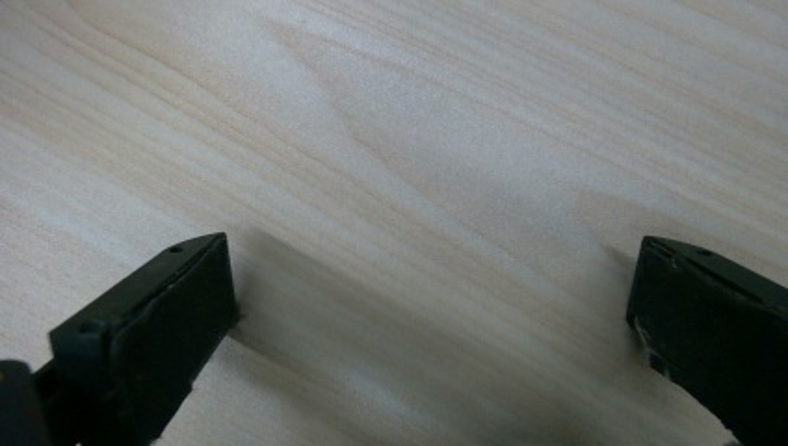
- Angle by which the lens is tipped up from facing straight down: 4 degrees
